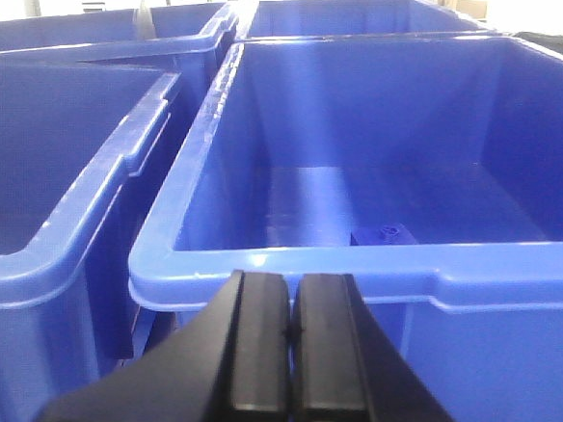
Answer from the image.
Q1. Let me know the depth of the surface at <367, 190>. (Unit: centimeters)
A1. 59.3 cm or so.

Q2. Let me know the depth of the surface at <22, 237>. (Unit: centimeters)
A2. 51.0 cm or so.

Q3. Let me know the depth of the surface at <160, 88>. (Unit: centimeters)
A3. 42.4 cm or so.

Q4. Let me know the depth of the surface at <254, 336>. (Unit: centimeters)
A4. 9.5 cm or so.

